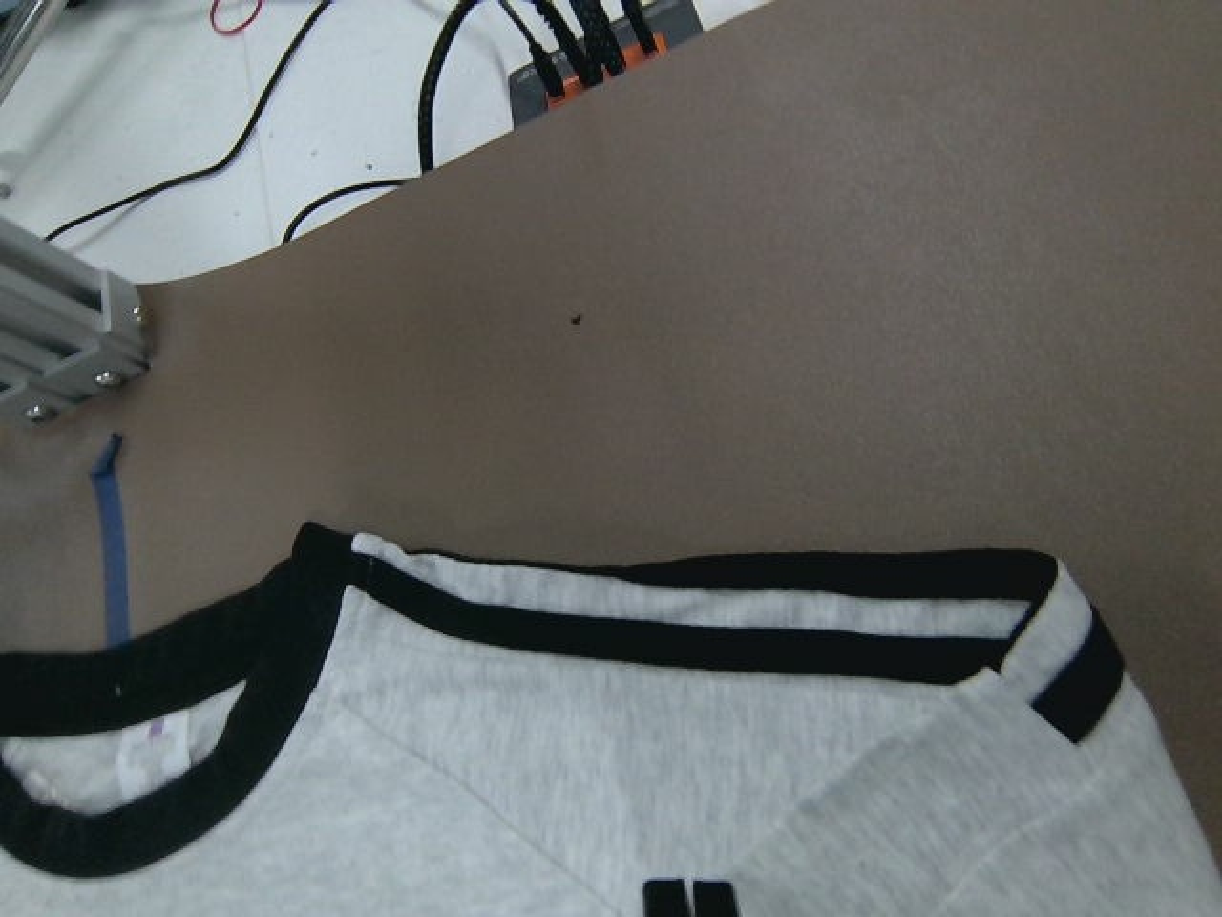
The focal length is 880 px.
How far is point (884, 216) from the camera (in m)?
0.25
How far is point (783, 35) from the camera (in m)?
0.28
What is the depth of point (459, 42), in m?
0.47
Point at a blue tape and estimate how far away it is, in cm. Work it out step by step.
Pixel: (104, 476)
Edge pixels: (105, 448), (114, 644)
Apparent span = √((114 − 105)² + (644 − 448)²) = 196 px
Physical span ≈ 7.3 cm
Depth = focal length × physical span / apparent span = 880 × 7.3 / 196 = 32.8 cm
